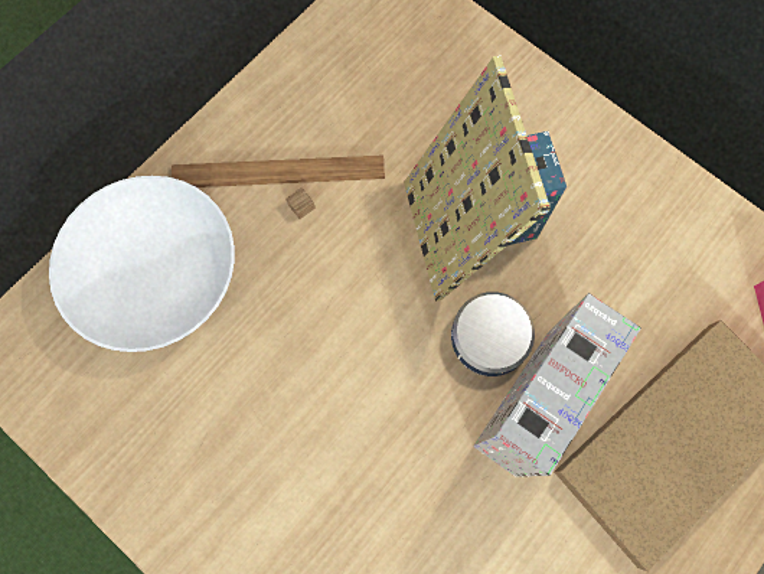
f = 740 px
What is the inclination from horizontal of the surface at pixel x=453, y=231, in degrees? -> 72
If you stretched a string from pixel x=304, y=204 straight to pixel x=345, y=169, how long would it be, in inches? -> 2.6
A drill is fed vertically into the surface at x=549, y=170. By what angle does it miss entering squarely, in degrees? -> 0
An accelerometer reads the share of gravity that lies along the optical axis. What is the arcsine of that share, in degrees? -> 76
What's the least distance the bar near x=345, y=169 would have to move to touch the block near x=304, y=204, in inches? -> 0.6
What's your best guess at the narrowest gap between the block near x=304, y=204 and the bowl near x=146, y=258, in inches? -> 2.8
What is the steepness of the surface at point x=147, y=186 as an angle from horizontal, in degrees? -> 61
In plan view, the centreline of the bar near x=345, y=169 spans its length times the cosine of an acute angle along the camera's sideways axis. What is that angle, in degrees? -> 3
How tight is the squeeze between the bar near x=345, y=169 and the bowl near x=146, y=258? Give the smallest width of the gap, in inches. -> 1.0
